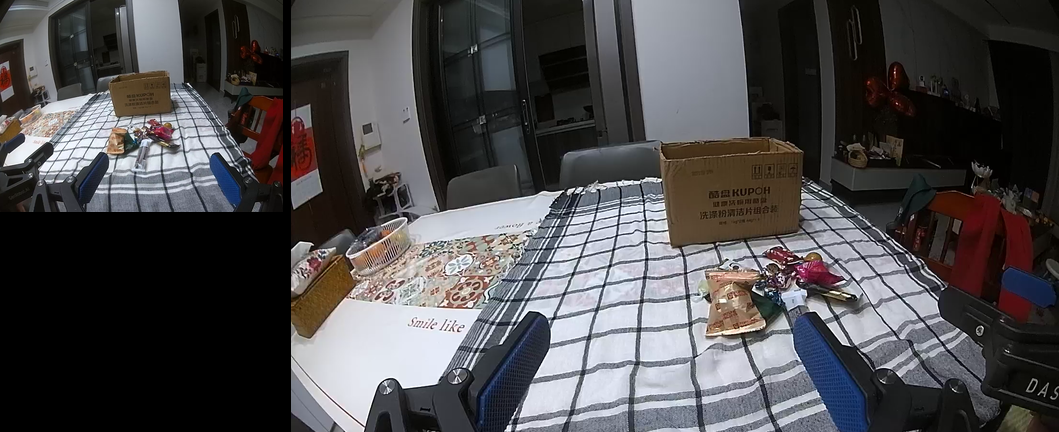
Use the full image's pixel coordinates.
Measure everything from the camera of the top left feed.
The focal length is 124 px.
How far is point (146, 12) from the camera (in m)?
1.147
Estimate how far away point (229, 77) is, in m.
2.152
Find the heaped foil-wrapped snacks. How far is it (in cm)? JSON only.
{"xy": [143, 136], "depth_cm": 36.4}
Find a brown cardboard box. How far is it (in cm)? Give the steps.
Location: (140, 96)
Edge pixels: (110, 96), (170, 91)
Size in the image = sqrt((170 - 110)^2 + (96 - 91)^2) = 60 px
Real size ≈ 22.8 cm
Depth = focal length * real size / size in the image = 124 * 22.8 / 60 = 47.1 cm
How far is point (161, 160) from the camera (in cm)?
29.1
